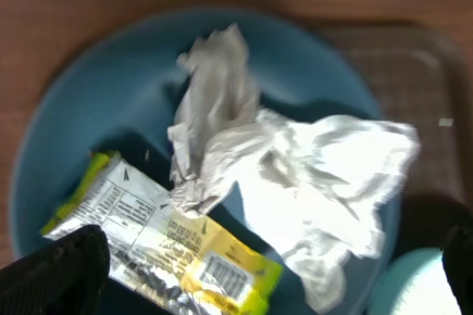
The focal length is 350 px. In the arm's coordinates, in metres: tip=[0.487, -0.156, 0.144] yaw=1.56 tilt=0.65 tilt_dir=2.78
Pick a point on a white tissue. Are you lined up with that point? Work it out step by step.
White tissue: at (316, 172)
Where the gripper would land if it went straight down: (218, 202)
Error right in the image ≈ 0.053 m
Error up in the image ≈ 0.020 m
Image right, in the arm's axes = (cos(yaw), sin(yaw)) = (cos(1.56), sin(1.56)) = (0.011, 1.000)
Image up, in the arm's axes = (-sin(yaw), cos(yaw)) = (-1.000, 0.011)
Move = error right * image right + error up * image up = 0.053 * (0.011, 1.000) + 0.020 * (-1.000, 0.011) = (-0.019, 0.053) m
New position = tip + move = (0.487, -0.156) + (-0.019, 0.053) = (0.468, -0.103) m
Distance to move = sqrt((-0.019)^2 + 0.053^2) = 0.056 m
Lined up (within 0.02 m)? 0.056 >= 0.02, so no
